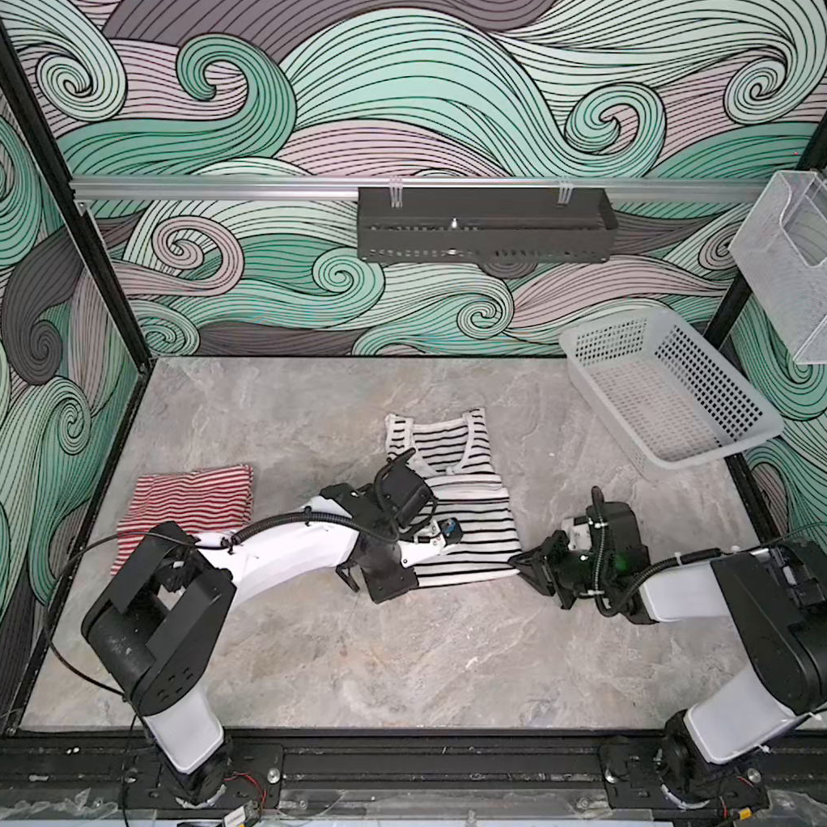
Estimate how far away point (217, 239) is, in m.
1.07
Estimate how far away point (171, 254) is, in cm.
109.1
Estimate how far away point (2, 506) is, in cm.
84.2
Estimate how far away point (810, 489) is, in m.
0.96
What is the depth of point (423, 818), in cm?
72.5
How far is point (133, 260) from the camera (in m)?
1.09
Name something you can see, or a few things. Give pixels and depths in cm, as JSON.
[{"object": "white plastic laundry basket", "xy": [667, 400], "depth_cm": 115.7}]
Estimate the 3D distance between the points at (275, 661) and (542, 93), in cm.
91.6
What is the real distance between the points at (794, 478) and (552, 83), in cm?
76.0
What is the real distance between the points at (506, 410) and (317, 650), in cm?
56.6
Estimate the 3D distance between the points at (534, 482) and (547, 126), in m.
0.58
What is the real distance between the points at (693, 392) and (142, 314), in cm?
109.9
